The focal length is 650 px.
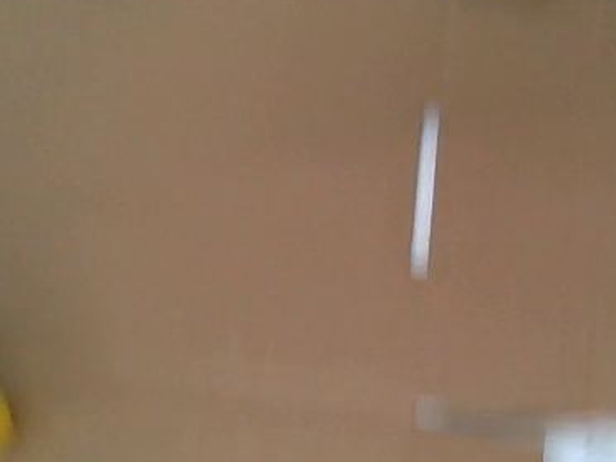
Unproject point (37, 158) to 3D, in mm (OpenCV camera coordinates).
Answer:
(-122, -33, 310)

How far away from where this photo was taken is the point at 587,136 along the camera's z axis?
0.219 metres

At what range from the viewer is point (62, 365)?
0.287 m

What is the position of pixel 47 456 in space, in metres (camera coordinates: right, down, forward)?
(-0.111, 0.096, 0.283)

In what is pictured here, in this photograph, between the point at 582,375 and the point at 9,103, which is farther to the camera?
the point at 9,103

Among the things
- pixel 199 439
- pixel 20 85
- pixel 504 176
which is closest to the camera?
pixel 504 176

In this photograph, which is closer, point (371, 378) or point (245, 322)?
point (371, 378)

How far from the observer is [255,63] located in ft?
0.899

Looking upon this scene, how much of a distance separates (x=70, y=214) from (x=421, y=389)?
0.567ft

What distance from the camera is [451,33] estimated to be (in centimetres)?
24.4

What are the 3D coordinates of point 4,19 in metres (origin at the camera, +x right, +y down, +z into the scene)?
(-0.144, -0.100, 0.331)

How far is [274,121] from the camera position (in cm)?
26.7

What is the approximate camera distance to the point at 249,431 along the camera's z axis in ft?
0.818

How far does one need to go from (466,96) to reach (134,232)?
14.7 cm

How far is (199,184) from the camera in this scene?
275 mm

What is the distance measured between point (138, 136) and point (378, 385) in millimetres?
149

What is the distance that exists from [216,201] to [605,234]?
15.0cm

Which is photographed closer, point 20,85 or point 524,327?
point 524,327

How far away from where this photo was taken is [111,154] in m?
0.294

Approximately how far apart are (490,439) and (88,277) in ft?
0.593

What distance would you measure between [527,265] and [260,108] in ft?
0.404

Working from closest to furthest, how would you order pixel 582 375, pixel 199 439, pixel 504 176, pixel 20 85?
1. pixel 582 375
2. pixel 504 176
3. pixel 199 439
4. pixel 20 85

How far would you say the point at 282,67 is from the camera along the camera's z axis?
0.883 ft
